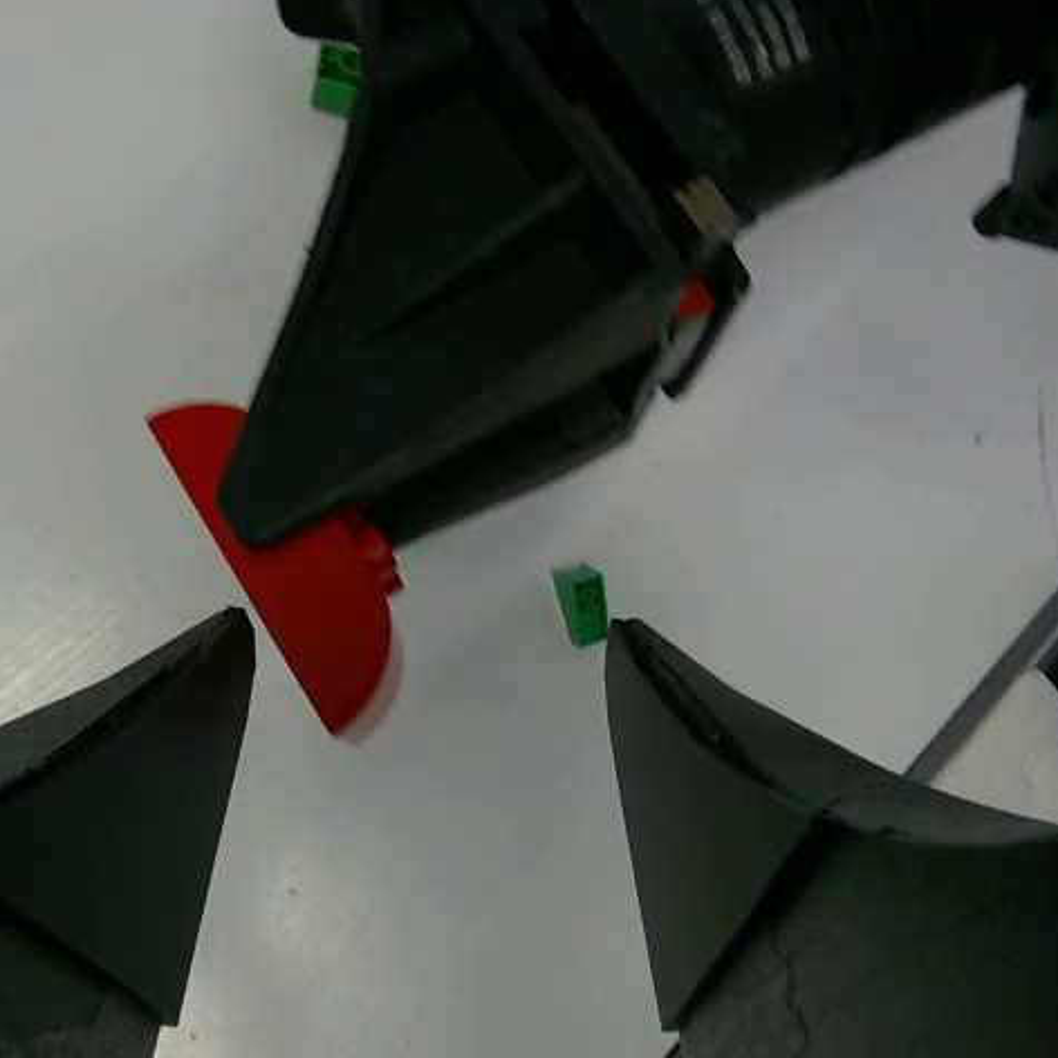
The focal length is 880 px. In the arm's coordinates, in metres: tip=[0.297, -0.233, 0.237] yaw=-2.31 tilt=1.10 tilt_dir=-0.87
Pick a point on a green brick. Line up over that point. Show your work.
Green brick: at (577, 586)
Spot straight below the gripper: (312, 675)
Offset right in the picture ~ 0.112 m
Offset up in the picture ~ 0.041 m
Picture right, in the arm's axes = (cos(yaw), sin(yaw)) = (cos(-2.31), sin(-2.31)) = (-0.674, -0.739)
Picture up, in the arm's axes = (-sin(yaw), cos(yaw)) = (0.739, -0.674)
Move = offset right * picture right + offset up * picture up = 0.112 * (-0.674, -0.739) + 0.041 * (0.739, -0.674) = (-0.045, -0.110) m
New position = tip + move = (0.297, -0.233) + (-0.045, -0.110) = (0.252, -0.343) m
Length of the move = sqrt((-0.045)**2 + (-0.110)**2) = 0.119 m
Lined up to begin with (within 0.02 m)? 0.119 >= 0.02, so no
